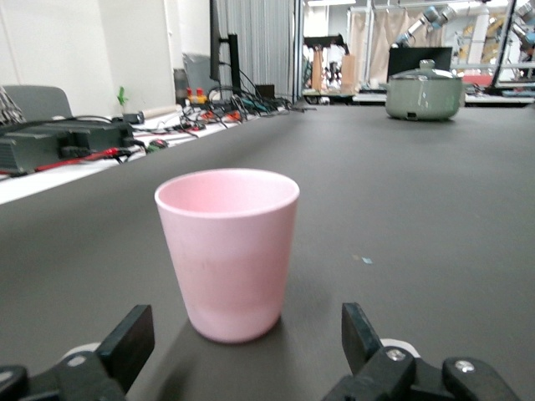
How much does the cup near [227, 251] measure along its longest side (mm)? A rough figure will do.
101 mm
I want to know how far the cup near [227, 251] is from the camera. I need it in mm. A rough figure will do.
147 mm
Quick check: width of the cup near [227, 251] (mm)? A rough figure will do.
65 mm
